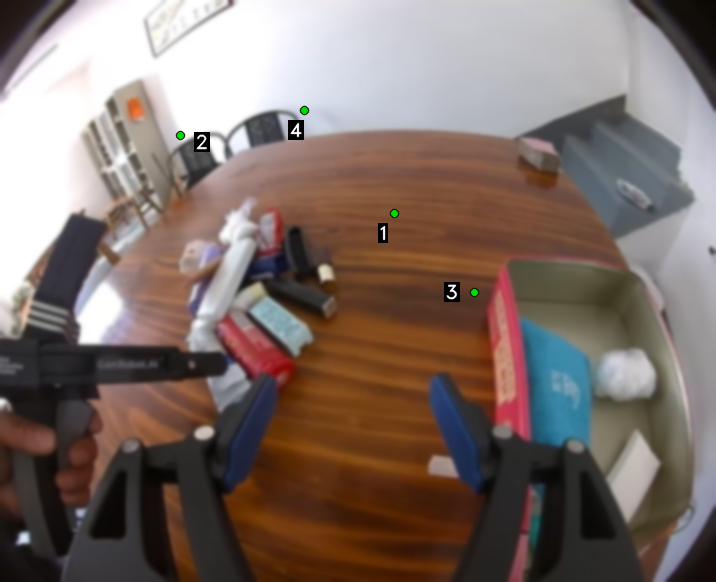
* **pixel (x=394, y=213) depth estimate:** 36.5 centimetres
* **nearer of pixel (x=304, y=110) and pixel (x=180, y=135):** pixel (x=304, y=110)
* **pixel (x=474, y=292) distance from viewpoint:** 25.6 centimetres
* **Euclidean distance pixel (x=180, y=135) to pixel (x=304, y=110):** 157.2 centimetres
